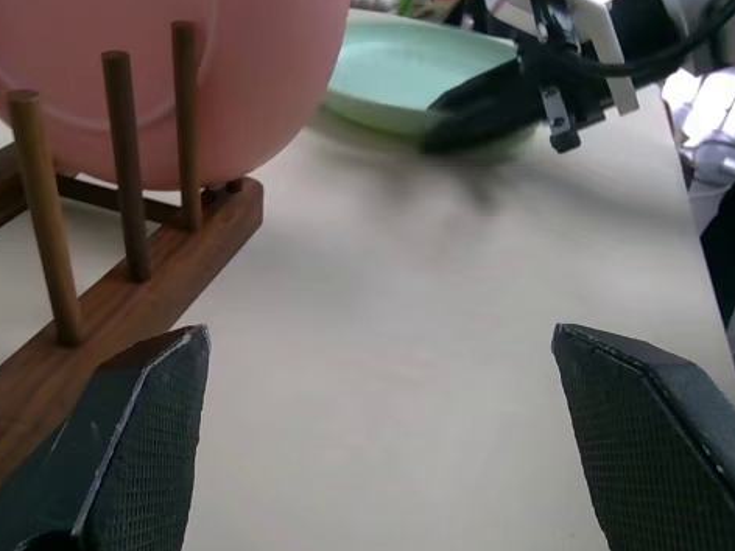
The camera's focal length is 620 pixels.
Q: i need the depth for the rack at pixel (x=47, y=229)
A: about 6.1 in
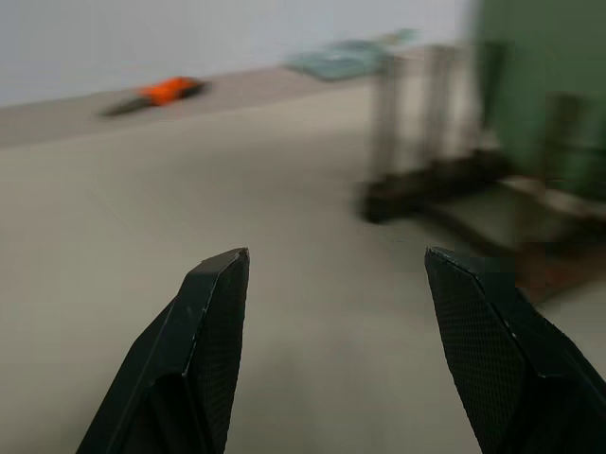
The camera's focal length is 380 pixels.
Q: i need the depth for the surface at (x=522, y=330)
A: about 2.5 in
